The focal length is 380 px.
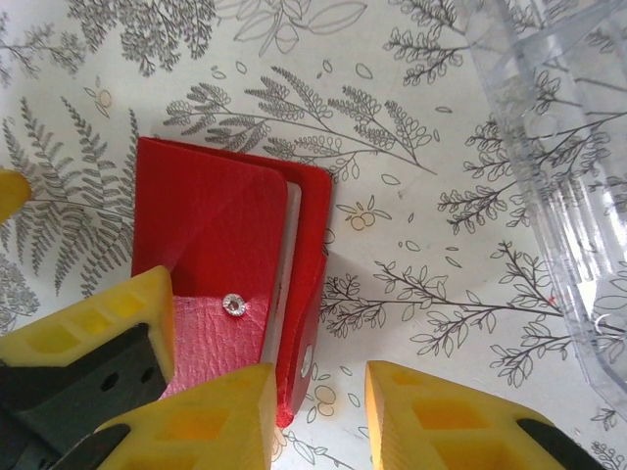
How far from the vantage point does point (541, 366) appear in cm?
12.1

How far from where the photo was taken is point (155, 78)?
0.159 meters

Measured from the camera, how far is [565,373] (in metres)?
0.118

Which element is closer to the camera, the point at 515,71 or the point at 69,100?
the point at 515,71

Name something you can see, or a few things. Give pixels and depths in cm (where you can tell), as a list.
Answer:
- clear tray [554, 147]
- card holder [230, 219]: 13.8 cm

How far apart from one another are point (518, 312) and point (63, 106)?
0.700 feet

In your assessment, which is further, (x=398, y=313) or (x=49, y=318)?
(x=398, y=313)

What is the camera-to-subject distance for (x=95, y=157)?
178 mm

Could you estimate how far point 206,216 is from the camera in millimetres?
142

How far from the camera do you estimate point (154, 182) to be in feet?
0.496

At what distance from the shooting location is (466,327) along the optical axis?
0.127m

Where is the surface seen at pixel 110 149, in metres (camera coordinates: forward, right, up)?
(0.174, -0.094, 0.039)

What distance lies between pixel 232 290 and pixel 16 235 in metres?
0.153

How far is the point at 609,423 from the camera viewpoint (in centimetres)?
11.6

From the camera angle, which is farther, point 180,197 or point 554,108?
point 180,197

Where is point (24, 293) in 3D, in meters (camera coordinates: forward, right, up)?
(0.215, -0.166, -0.033)

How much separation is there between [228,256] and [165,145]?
1.98 inches
